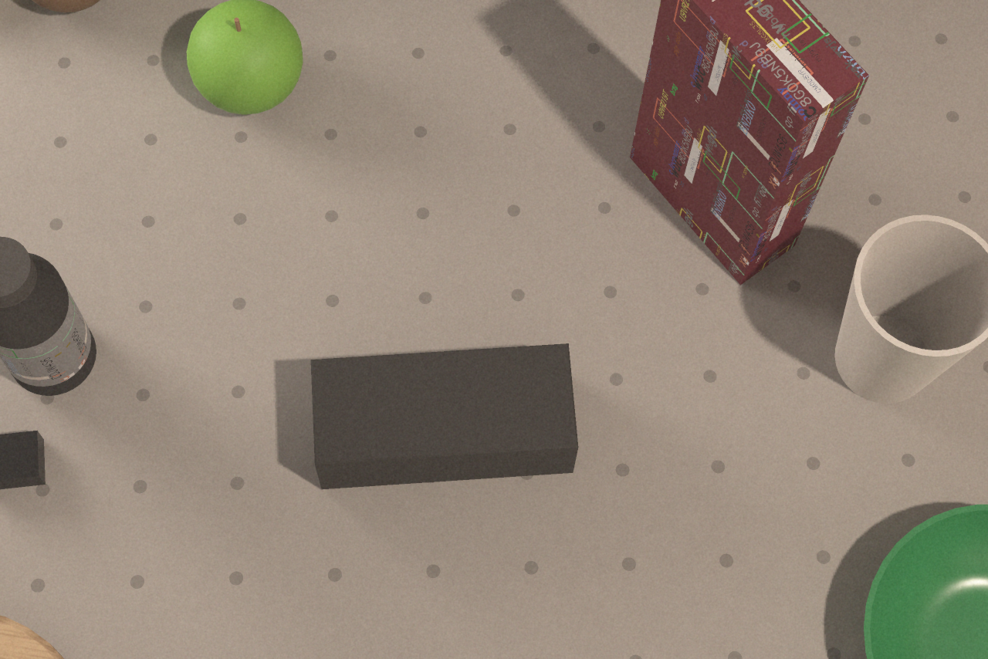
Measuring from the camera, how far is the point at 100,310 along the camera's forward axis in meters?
0.930

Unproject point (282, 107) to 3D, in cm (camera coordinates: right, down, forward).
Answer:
(-11.6, -12.1, 97.4)

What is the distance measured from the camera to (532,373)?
0.873 m

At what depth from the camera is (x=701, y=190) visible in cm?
90.9

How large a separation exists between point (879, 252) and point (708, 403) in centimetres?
12.0

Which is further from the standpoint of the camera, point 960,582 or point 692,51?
point 960,582

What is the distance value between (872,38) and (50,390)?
48.5 cm

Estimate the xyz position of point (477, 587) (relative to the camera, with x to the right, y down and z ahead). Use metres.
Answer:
(-0.008, 0.127, 0.881)

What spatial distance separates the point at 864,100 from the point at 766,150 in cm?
19.0

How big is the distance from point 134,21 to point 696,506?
40.8 cm

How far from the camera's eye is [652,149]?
36.64 inches

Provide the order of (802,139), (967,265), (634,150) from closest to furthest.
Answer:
(802,139) → (967,265) → (634,150)

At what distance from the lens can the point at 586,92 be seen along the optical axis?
98.0cm

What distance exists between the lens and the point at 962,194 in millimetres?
962

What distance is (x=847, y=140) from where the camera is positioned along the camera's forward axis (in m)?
0.972

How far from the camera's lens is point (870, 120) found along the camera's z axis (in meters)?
0.977

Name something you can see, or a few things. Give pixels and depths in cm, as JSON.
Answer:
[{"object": "cup", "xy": [915, 305], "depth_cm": 91.3}]

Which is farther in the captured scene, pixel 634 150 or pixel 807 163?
pixel 634 150
